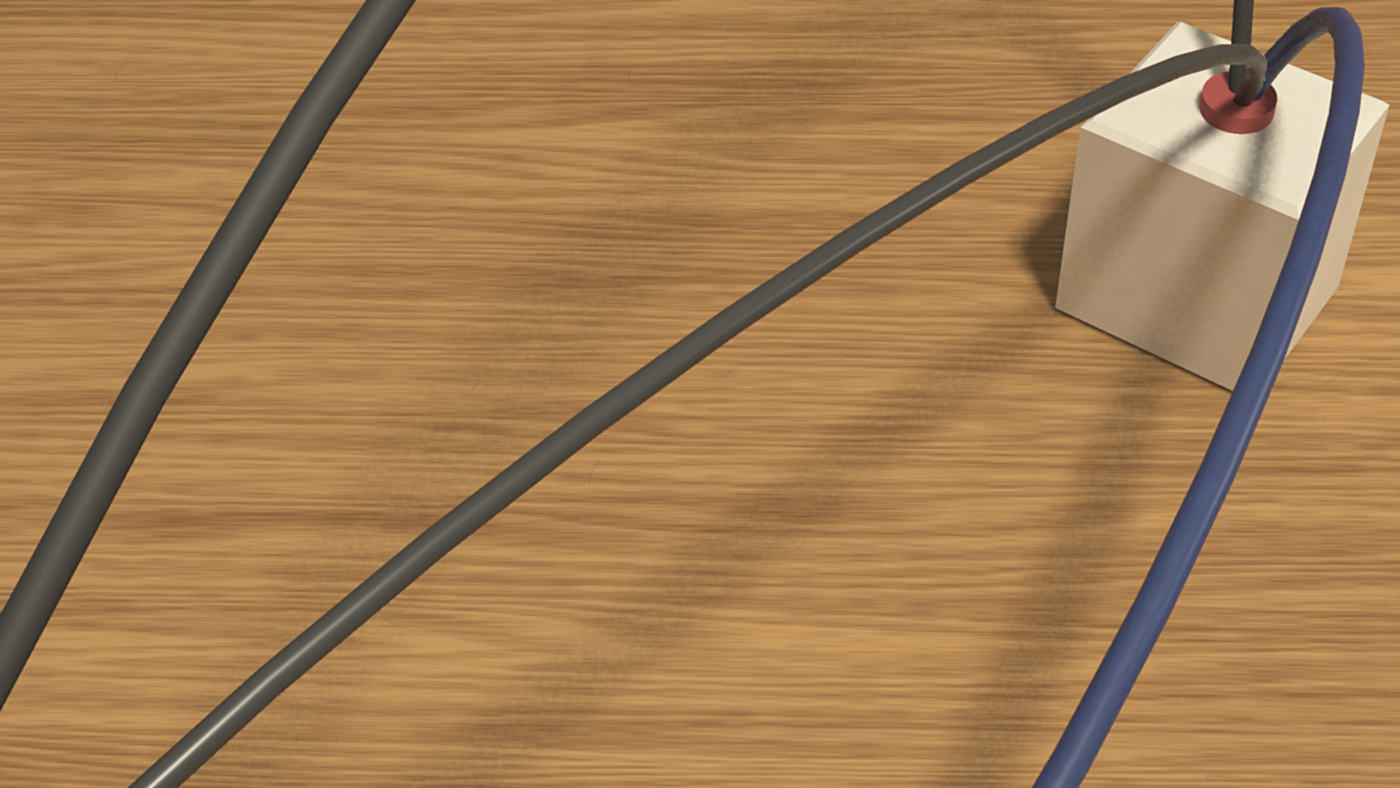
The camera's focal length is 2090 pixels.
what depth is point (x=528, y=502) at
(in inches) approximately 21.1 inches
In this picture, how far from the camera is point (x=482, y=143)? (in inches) approximately 24.8 inches
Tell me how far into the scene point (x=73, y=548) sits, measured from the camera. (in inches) approximately 8.9 inches
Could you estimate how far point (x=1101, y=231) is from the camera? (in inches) approximately 21.4 inches
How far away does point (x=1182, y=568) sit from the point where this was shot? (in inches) approximately 13.1 inches
